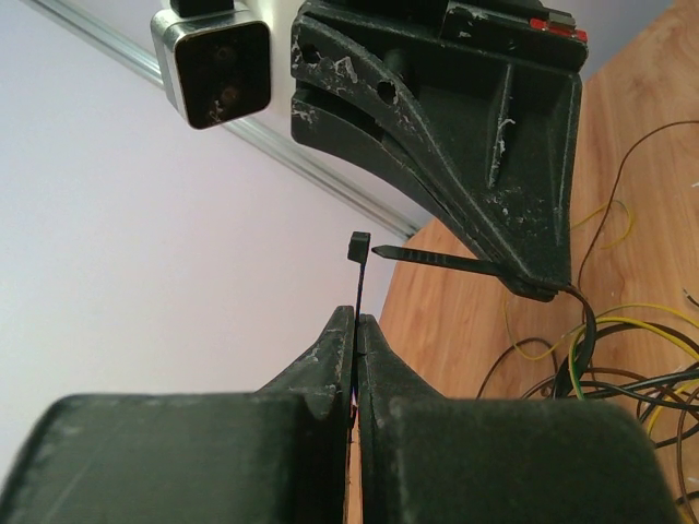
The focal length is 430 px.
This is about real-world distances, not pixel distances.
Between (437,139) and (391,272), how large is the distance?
2.456 feet

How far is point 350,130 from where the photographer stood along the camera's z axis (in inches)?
6.44

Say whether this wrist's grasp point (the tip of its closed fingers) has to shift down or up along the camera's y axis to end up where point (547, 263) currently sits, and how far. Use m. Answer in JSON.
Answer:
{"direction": "up", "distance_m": 0.019}

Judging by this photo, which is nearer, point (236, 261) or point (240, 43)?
point (240, 43)

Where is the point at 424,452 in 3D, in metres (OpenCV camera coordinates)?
(0.005, 0.014, 0.031)

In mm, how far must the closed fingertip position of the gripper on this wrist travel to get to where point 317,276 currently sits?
642

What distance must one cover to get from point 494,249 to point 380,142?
0.060 meters

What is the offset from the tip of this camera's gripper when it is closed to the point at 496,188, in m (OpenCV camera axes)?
(0.044, -0.042, -0.018)

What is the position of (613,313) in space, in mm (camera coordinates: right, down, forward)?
(196, 37, 323)

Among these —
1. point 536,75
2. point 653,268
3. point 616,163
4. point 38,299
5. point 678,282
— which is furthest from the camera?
point 38,299

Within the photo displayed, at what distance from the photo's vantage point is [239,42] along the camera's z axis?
173 mm

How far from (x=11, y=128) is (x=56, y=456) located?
2.731ft

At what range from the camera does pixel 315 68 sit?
0.153 metres

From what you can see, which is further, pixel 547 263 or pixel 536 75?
pixel 536 75

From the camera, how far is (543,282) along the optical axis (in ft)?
0.380

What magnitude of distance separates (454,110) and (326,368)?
0.104 metres

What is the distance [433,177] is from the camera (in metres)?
0.138

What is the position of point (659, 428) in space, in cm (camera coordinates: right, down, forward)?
(17.9, 9.6, 24.9)

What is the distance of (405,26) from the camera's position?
15.0 centimetres

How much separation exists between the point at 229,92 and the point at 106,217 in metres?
0.573

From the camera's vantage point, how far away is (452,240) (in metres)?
0.668

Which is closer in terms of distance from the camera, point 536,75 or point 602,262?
point 536,75

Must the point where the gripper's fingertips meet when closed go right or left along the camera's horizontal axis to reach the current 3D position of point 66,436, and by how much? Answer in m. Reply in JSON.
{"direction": "left", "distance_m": 0.021}

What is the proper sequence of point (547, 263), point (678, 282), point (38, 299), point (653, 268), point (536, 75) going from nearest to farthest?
point (547, 263), point (536, 75), point (678, 282), point (653, 268), point (38, 299)

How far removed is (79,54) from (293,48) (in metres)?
0.842

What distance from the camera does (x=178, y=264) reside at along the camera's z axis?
67.3 centimetres

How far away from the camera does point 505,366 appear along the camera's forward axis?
1.317ft
